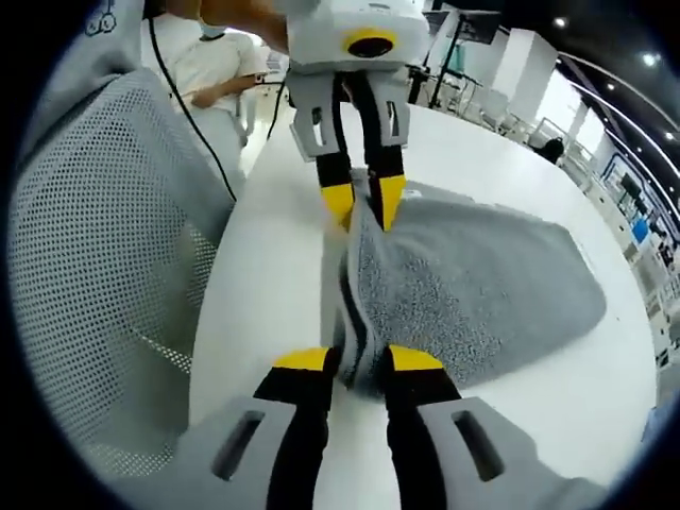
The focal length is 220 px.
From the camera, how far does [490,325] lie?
0.454ft

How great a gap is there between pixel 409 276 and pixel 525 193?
0.346 m

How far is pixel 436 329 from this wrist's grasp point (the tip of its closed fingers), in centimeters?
4.5

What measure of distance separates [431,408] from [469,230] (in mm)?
181

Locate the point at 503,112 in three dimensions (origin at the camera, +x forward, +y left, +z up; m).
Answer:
(2.203, -2.143, 1.910)

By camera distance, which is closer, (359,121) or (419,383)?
(419,383)

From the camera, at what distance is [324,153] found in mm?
144

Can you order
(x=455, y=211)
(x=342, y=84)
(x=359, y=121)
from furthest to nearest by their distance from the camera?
(x=359, y=121) → (x=455, y=211) → (x=342, y=84)

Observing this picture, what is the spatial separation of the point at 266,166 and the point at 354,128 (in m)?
0.176

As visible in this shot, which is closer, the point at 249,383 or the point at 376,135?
the point at 249,383

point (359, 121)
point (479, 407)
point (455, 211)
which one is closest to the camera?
point (479, 407)

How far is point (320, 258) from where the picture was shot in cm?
16.3

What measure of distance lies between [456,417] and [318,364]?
60 mm

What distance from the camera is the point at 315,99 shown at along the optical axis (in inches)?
4.93

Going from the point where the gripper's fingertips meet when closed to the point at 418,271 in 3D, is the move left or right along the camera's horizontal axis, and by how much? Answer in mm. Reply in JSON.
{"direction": "right", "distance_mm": 38}

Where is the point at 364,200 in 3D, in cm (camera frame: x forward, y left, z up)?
(17.9, -1.1, 3.8)

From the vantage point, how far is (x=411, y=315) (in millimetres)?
138

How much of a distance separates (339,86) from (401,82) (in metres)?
0.044

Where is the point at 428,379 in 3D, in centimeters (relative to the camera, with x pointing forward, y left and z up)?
(7.6, -3.1, -5.4)

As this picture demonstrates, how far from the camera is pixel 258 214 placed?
0.181 meters

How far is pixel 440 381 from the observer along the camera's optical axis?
73 millimetres

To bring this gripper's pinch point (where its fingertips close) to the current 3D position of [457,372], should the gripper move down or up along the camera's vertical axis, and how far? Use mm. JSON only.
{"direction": "down", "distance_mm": 25}

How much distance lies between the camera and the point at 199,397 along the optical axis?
8.6 cm

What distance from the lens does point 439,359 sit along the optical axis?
0.393ft

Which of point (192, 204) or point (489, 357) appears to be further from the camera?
point (192, 204)

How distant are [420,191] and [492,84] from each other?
16.213 feet

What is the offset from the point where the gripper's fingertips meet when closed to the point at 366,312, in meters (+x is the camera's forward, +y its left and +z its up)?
(0.002, 0.003, 0.016)
